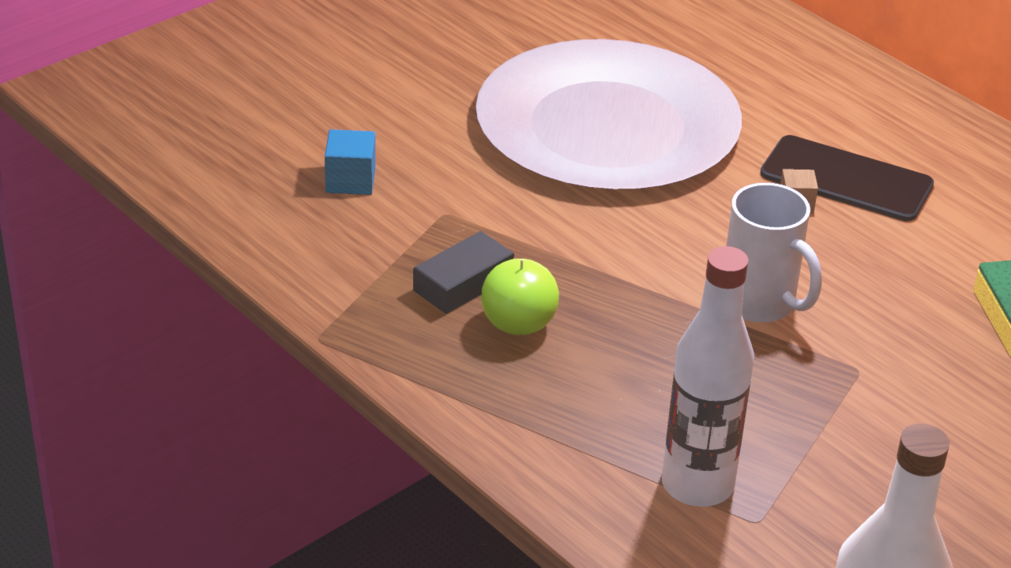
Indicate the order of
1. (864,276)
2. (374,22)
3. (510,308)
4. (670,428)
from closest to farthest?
(670,428)
(510,308)
(864,276)
(374,22)

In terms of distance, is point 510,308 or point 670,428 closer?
point 670,428

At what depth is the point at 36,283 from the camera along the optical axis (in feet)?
7.281

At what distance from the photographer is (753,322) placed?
1792mm

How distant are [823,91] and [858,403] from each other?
0.484 meters

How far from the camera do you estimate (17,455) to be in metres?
2.937

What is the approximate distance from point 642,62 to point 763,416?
21.06 inches

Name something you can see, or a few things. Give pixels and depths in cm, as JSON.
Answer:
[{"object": "mug", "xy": [773, 250], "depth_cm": 174.1}, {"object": "block", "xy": [459, 271], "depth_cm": 178.6}]

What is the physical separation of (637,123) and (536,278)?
0.348 metres

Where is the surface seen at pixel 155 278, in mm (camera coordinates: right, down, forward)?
(-410, -6, 2343)

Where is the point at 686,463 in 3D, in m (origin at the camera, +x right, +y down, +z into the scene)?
(0.144, 0.142, 1.584)

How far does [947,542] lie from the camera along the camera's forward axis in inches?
62.53

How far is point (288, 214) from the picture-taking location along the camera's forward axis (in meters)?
1.892

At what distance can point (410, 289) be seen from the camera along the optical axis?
181.0 cm

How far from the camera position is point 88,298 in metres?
2.284

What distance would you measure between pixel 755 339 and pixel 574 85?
423 millimetres

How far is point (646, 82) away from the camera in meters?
2.080

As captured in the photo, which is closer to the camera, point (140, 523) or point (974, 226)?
point (974, 226)
